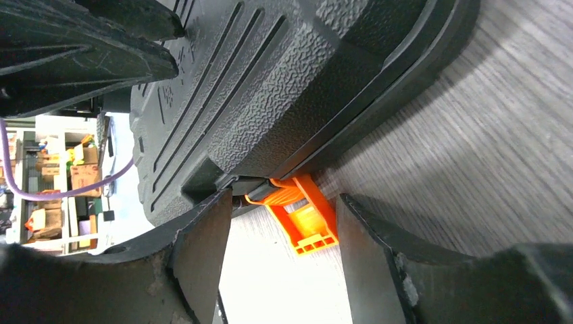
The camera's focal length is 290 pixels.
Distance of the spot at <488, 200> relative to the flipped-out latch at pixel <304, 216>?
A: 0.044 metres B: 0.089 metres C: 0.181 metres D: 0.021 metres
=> B
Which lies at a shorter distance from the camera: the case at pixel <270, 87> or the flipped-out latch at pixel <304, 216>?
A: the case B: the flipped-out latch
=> A
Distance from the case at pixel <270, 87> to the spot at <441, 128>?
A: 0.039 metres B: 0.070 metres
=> B
